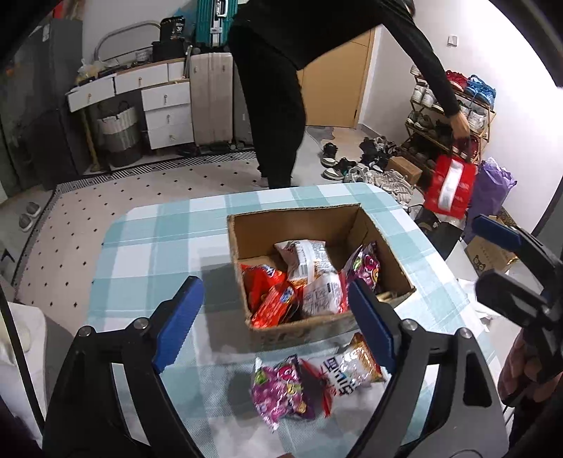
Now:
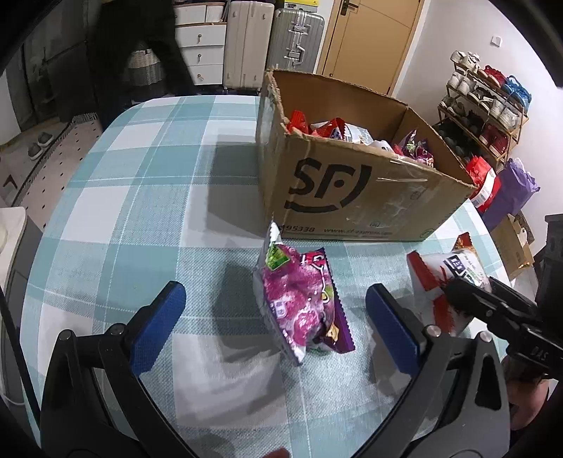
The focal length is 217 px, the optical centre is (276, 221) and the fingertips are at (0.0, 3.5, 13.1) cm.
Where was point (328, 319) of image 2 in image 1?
[295, 403]
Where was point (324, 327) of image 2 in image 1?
[292, 409]
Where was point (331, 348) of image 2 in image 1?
[301, 417]
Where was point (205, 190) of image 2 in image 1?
[203, 320]
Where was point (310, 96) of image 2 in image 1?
[269, 226]
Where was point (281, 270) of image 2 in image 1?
[263, 385]
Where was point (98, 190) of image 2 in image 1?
[118, 320]
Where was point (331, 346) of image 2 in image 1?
[301, 416]
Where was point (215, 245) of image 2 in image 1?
[221, 361]
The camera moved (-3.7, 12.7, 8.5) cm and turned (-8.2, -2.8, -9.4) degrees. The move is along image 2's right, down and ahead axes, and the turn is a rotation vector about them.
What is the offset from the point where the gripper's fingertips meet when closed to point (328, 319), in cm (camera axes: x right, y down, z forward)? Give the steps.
Same point in image 1: (295, 403)
Lens distortion: too large to triangulate
Estimated depth ≈ 14.1 cm
Right of the camera ≈ 3.8 cm
Down from the camera ≈ 7.0 cm
From the fingertips = (right, down, depth) − fingertips = (3.8, 7.0, 14.1) − (0.0, 3.5, 13.1) = (3.8, 3.5, 1.0) cm
Between the fingers? no
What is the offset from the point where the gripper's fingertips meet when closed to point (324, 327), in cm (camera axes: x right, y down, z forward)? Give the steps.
Same point in image 1: (292, 409)
Lens distortion: too large to triangulate
Estimated depth ≈ 13.8 cm
Right of the camera ≈ 3.4 cm
Down from the camera ≈ 7.5 cm
From the fingertips = (right, down, depth) − fingertips = (3.4, 7.5, 13.8) − (0.0, 3.5, 13.1) = (3.4, 4.0, 0.7) cm
Between the fingers? no
